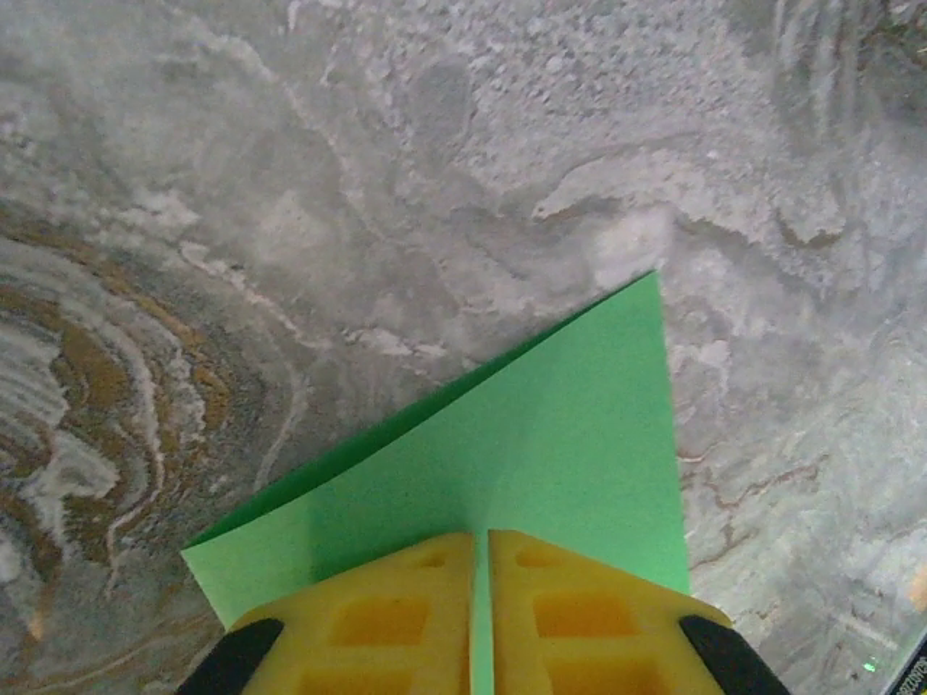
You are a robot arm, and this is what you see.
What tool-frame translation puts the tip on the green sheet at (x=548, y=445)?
right by 13 mm, then up by 7 mm, then forward by 23 mm
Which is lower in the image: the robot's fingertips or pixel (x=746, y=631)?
pixel (x=746, y=631)
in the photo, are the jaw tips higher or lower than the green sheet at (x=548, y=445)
lower
